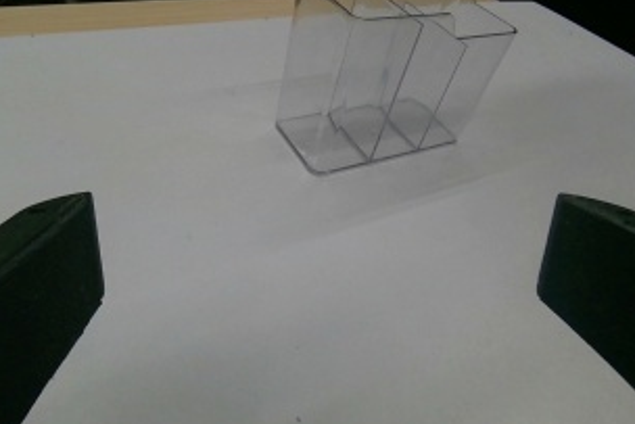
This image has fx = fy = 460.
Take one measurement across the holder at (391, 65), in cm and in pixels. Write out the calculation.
Real span ≈ 13.3 cm
Edge pixels: (284, 72), (495, 68)
Span in the image = √((495 − 284)² + (72 − 68)²) = 211 px
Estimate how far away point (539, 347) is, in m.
0.22
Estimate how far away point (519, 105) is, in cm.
38.9
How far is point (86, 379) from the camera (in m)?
0.18
